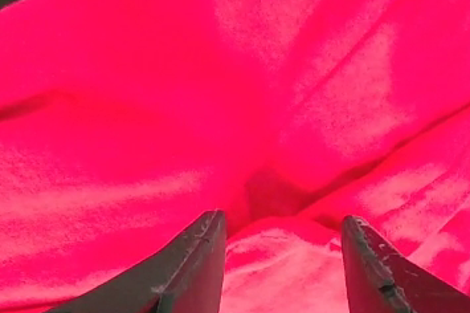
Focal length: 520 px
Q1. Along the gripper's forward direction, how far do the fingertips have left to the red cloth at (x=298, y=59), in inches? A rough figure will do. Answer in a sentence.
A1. Only counting the approach direction, the red cloth at (x=298, y=59) is forward of the fingertip plane by 3 in.

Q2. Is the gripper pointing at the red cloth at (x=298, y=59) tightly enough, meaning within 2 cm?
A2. yes

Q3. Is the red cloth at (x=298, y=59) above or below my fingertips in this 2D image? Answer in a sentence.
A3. In the 2D image, the red cloth at (x=298, y=59) is above the fingertips.

